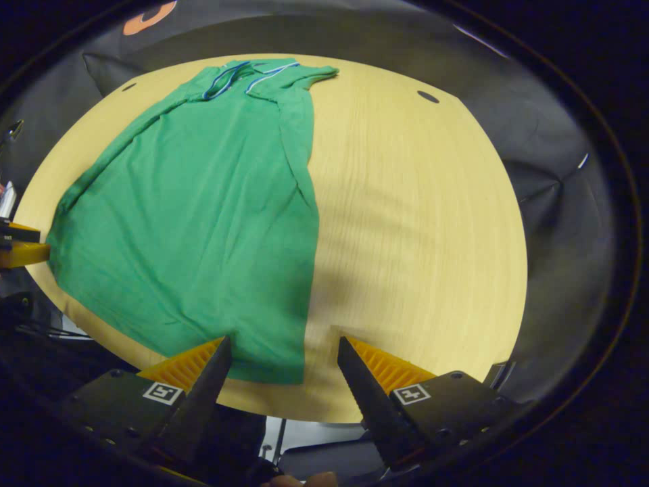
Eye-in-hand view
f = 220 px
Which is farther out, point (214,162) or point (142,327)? point (214,162)
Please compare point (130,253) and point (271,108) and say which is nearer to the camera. point (130,253)
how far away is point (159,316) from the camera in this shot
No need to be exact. around 131 millimetres
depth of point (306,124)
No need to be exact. around 223 millimetres
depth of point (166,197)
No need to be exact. around 164 millimetres
